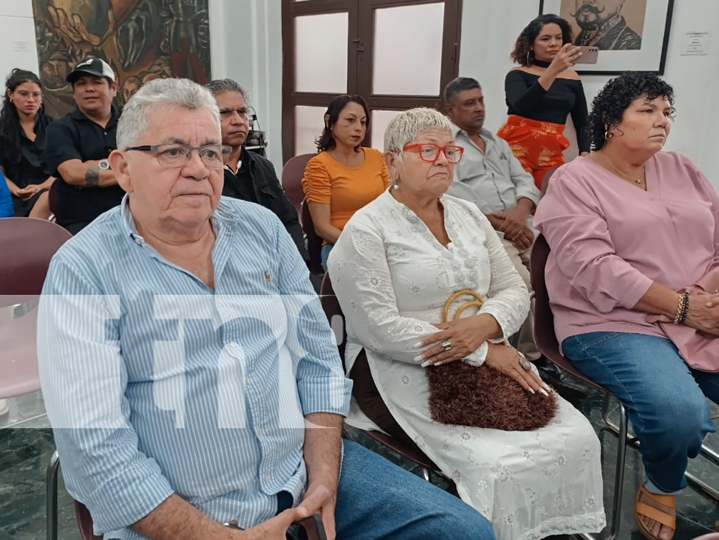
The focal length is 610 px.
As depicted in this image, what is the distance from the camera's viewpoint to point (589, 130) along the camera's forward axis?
2.20m

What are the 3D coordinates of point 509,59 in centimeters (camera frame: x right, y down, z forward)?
(101, -141, 410)

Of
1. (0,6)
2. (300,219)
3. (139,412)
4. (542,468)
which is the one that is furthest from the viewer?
(0,6)

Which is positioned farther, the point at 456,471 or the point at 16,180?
the point at 16,180

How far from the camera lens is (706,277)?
6.54ft

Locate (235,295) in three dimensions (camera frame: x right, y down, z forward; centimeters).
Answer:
(-27, 6, 131)

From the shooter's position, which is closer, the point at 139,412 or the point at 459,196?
the point at 139,412

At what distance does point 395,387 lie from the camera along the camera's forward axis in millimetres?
1707

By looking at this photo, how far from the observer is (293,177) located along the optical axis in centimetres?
366

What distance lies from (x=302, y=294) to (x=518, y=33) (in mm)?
3248

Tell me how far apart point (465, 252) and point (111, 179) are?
168 cm

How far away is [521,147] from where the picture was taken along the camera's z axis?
3.38m

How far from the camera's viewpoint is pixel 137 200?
1.27 m

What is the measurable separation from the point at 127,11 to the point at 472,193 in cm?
379

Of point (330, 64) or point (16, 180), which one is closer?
point (16, 180)

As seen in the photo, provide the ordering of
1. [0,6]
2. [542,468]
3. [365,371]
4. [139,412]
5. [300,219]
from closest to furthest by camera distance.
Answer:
[139,412] < [542,468] < [365,371] < [300,219] < [0,6]

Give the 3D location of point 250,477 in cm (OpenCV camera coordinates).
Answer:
(-22, 42, 124)

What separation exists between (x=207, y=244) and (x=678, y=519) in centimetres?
179

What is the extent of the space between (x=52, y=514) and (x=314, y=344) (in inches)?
28.6

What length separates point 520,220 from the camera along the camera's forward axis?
2.99 m

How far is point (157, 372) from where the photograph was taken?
1190 millimetres

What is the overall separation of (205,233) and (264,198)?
1.23 metres

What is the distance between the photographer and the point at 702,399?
175 cm
